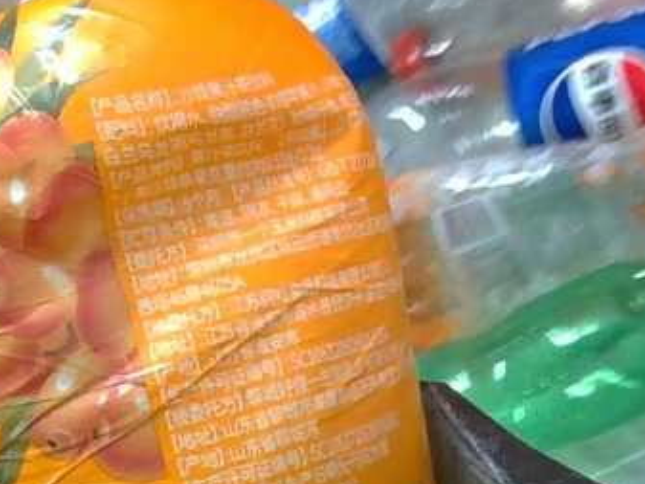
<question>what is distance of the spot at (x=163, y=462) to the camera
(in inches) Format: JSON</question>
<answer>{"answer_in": 3.7}</answer>
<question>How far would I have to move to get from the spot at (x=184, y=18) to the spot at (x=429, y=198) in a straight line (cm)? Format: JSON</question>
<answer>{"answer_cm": 28.7}</answer>
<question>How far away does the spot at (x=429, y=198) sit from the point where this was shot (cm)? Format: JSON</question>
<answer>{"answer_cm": 38.5}</answer>
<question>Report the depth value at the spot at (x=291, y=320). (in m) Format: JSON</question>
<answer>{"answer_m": 0.101}</answer>
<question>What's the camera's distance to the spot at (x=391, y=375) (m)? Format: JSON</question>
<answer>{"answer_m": 0.109}</answer>
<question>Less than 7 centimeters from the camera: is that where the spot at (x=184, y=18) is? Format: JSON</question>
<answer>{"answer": false}</answer>
